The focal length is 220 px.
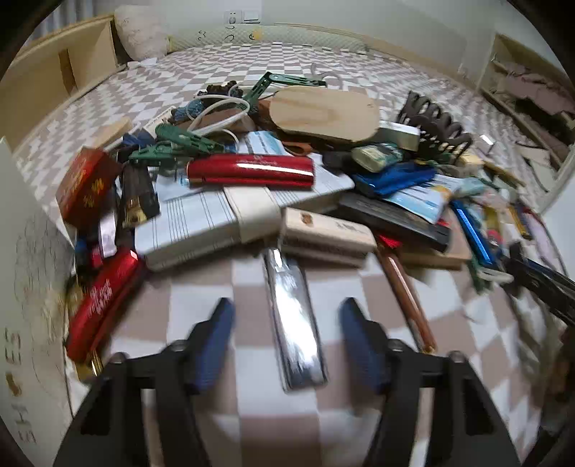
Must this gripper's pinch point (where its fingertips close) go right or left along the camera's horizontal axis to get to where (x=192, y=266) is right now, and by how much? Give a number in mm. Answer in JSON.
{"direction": "left", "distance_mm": 58}

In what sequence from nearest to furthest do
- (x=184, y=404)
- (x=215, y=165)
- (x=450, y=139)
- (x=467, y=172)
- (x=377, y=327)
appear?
1. (x=184, y=404)
2. (x=377, y=327)
3. (x=215, y=165)
4. (x=450, y=139)
5. (x=467, y=172)

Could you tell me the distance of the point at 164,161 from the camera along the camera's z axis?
12.8 centimetres

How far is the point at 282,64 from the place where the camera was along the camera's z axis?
15.77 inches

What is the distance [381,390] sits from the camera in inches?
2.37

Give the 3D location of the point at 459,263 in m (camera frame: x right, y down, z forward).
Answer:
(0.133, 0.012, 0.130)

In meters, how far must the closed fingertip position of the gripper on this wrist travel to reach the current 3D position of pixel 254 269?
0.028

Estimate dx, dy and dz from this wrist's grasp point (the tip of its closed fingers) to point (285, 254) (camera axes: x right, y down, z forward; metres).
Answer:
(0.001, -0.030, 0.000)

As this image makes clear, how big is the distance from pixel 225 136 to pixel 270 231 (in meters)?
0.079

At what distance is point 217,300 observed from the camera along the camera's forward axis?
0.392ft

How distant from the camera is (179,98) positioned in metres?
0.280

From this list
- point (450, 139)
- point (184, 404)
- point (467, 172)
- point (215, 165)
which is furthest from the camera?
point (467, 172)

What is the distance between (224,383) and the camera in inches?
3.67

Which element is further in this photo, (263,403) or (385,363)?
(263,403)

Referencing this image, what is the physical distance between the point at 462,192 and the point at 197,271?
9.32 inches

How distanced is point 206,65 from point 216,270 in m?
0.590

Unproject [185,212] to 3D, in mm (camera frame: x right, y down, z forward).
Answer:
(-58, -20, 120)

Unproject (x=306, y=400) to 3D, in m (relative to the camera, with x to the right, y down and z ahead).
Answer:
(0.011, 0.076, 0.091)

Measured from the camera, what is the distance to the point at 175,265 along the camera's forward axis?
0.424 ft

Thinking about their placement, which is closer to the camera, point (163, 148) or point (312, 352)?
point (312, 352)

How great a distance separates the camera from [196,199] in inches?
5.00

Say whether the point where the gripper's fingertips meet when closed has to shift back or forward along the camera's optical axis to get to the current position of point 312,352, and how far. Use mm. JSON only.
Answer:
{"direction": "back", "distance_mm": 26}

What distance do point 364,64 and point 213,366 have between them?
0.847 metres

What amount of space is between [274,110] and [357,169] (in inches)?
3.33

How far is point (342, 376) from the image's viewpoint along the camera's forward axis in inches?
3.87

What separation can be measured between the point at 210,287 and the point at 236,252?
2.8cm
